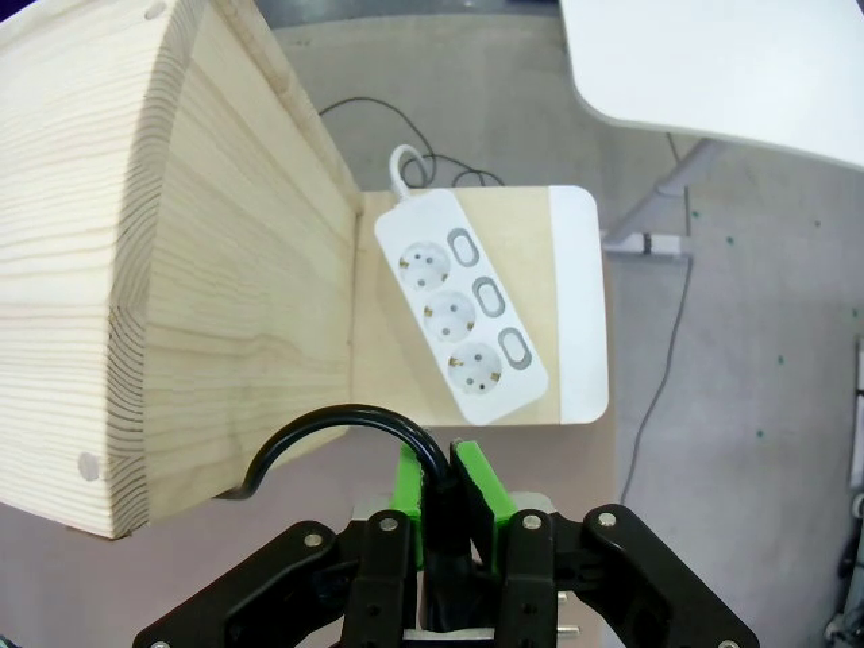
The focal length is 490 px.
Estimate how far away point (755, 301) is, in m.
1.272
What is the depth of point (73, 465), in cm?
10.0
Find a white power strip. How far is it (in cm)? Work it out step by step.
Location: (481, 344)
Opposite edges: (408, 200), (513, 411)
Apparent span = √((513 - 408)² + (411 - 200)²) = 236 px
Real span ≈ 17.3 cm
Depth = focal length · real span / apparent span = 490 · 17.3 / 236 = 35.9 cm
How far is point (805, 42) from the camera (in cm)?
45.9
